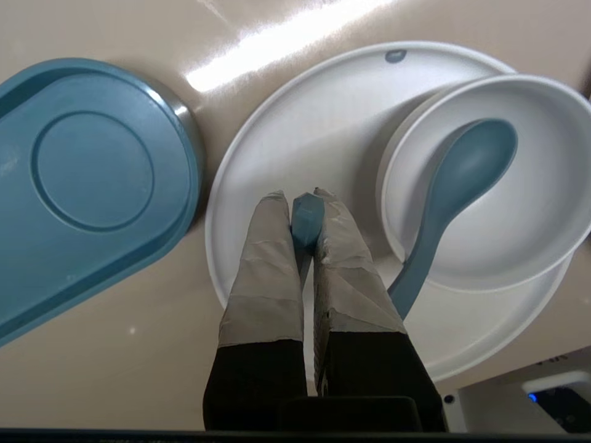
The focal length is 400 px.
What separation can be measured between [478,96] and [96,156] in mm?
213

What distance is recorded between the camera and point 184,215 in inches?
8.64

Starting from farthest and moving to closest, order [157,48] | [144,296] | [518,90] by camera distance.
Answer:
1. [144,296]
2. [157,48]
3. [518,90]

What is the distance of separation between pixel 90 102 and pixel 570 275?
0.344 m

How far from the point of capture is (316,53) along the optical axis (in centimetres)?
24.4

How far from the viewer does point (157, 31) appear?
0.763 ft

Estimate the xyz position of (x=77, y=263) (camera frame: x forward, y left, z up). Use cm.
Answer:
(24.6, 14.0, -2.7)

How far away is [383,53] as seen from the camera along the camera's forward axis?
0.238 metres

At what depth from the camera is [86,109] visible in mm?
217

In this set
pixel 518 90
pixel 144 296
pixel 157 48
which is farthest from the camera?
pixel 144 296

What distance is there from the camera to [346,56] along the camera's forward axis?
23.1cm

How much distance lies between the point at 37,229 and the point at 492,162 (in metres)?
0.278

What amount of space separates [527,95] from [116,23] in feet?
0.743

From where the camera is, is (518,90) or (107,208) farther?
(107,208)

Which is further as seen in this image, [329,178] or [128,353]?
[128,353]

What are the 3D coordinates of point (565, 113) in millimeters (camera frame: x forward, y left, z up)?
(206, -131, 53)

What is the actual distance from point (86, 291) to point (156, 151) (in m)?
0.094

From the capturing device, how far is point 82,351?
0.304 m

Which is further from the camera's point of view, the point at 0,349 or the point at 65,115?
the point at 0,349

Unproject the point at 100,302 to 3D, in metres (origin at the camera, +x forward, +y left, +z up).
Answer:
(0.291, 0.148, -0.061)

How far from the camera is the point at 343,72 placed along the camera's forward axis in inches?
9.50

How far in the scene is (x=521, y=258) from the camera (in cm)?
23.5

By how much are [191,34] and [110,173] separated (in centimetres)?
9.6
